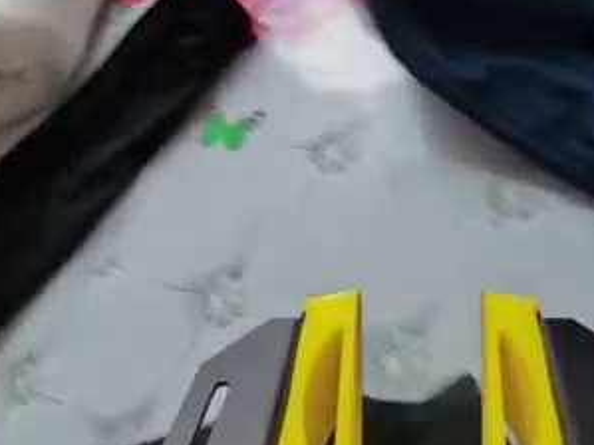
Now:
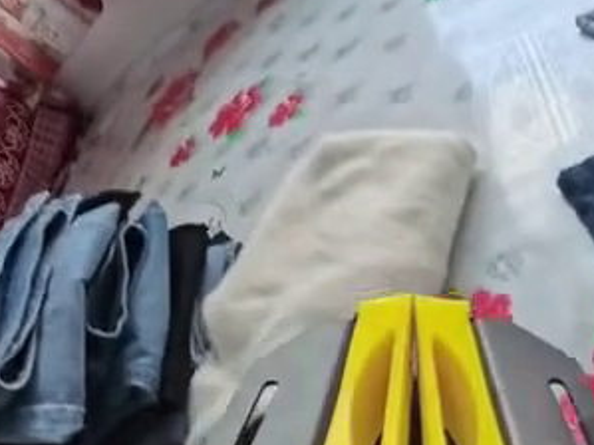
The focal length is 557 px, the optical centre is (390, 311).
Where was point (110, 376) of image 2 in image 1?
out of view
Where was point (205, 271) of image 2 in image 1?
out of view
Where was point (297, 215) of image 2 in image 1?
out of view
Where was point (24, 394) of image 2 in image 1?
out of view
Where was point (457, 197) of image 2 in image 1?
out of view
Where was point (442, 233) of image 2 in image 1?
out of view
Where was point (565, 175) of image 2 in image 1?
out of view
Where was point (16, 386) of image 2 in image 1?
out of view
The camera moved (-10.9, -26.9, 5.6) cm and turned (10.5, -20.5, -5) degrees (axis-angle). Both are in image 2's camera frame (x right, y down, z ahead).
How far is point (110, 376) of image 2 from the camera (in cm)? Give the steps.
Match in image 1: out of view, so can't triangulate
Depth by eye ≈ 54.3 cm
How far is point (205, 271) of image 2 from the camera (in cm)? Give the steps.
Match in image 1: out of view, so can't triangulate
Depth by eye ≈ 66.9 cm
